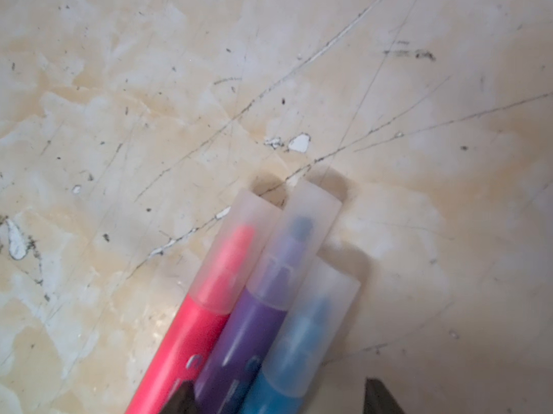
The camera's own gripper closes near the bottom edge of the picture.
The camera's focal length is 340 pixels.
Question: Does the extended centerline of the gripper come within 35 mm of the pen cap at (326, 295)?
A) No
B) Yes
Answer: B

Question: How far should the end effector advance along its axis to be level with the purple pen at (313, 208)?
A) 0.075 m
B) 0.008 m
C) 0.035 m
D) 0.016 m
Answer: C

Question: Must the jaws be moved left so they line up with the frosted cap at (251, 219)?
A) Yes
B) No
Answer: A

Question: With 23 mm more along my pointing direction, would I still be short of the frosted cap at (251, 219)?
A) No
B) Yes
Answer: B

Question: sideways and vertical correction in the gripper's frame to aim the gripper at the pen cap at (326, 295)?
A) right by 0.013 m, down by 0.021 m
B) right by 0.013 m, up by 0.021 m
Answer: B

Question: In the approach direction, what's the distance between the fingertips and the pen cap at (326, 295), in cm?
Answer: 1.9 cm

